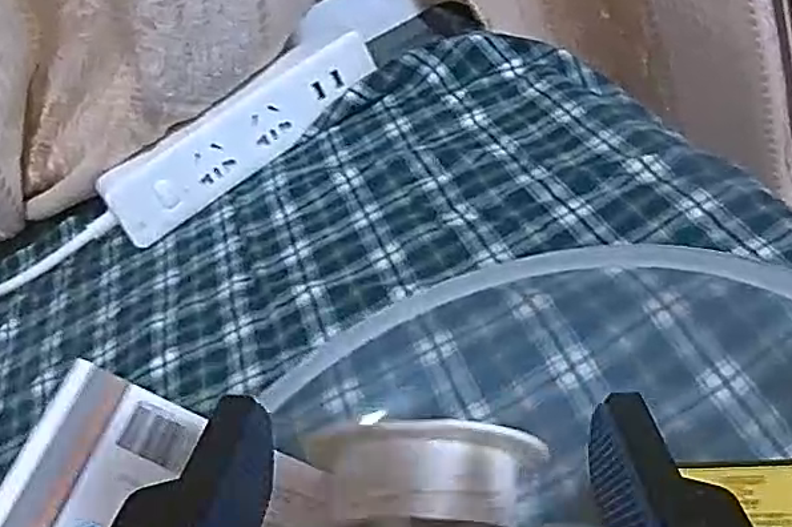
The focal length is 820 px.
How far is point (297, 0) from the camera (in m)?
0.470
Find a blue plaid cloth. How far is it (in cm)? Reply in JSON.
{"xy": [479, 149], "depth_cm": 41.0}
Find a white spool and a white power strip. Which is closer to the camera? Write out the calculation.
White spool: pixel (405, 481), depth ~ 19.9 cm
White power strip: pixel (234, 137), depth ~ 47.6 cm
Comparison: 19.9 < 47.6
Answer: white spool
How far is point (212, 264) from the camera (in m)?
0.416
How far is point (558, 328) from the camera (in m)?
0.280
